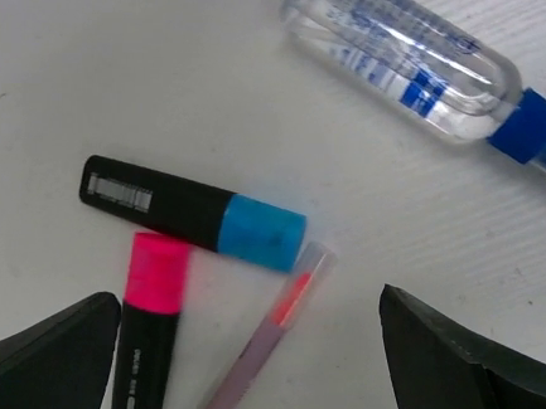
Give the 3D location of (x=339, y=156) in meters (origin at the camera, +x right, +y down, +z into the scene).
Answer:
(0.028, -0.020, 0.210)

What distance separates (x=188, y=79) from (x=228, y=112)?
24mm

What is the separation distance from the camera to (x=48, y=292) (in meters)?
0.246

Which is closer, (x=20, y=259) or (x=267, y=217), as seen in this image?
(x=267, y=217)

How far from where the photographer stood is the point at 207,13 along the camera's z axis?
0.725ft

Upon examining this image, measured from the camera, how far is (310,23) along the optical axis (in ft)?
0.627

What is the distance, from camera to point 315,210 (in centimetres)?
21.3

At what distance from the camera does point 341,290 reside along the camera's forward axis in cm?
21.2

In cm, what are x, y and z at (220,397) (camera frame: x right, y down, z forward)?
(-2.4, 8.9, 22.3)

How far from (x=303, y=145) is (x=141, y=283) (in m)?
0.092

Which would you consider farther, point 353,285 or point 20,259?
point 20,259

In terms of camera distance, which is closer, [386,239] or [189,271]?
[386,239]

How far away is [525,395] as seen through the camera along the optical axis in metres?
0.070

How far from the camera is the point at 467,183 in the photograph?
199 millimetres

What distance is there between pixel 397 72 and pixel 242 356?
0.443 ft

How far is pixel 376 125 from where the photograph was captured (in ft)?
0.677

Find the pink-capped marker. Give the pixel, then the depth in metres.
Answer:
(148, 360), 0.220 metres

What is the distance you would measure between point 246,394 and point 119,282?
0.080m
